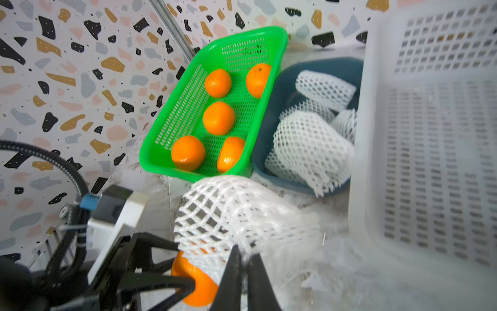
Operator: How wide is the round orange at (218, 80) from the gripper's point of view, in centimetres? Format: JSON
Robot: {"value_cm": 7}
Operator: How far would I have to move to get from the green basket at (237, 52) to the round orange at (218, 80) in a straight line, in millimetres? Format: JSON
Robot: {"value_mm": 91}
